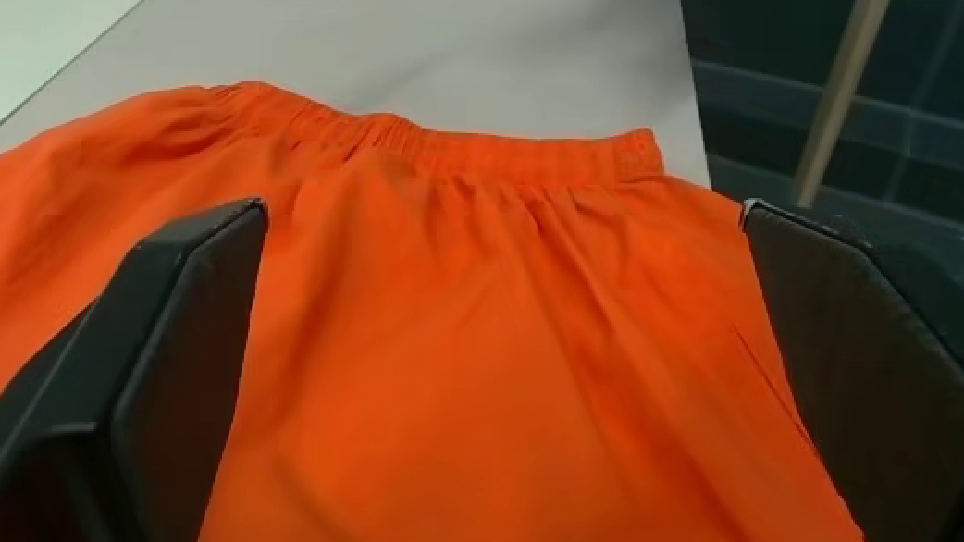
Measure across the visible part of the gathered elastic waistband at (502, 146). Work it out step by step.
Real size ≈ 20.4 cm
Edge pixels: (232, 114), (660, 166)
Size in pixels = √((660 - 232)² + (166 - 114)²) = 431 px
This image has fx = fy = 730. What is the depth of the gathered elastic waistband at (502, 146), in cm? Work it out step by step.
Depth = focal length · real size / size in pixels = 730 · 20.4 / 431 = 34.6 cm
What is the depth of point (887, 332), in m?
0.073
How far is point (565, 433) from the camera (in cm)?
21.9
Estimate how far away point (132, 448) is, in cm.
6.2
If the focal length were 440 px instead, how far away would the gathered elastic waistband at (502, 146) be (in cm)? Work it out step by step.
Depth = focal length · real size / size in pixels = 440 · 20.4 / 431 = 20.8 cm
